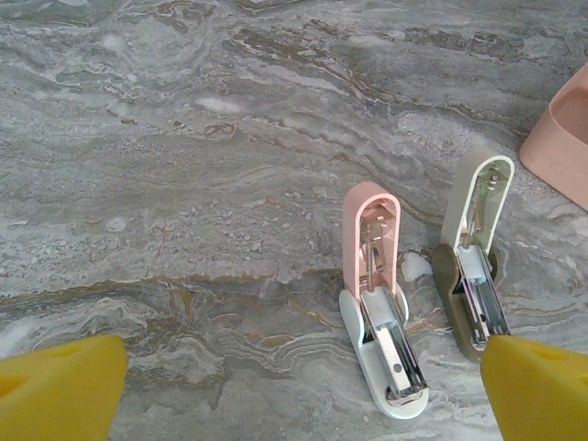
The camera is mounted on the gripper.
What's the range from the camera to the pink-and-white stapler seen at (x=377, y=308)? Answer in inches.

7.1 inches

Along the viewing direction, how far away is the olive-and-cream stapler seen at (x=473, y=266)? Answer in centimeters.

19.8 centimeters

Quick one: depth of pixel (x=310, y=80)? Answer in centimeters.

29.0 centimeters

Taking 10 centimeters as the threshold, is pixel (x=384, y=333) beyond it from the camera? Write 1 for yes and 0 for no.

1

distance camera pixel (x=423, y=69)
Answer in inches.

12.3 inches

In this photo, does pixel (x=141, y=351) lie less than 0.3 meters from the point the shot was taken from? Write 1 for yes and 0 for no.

1

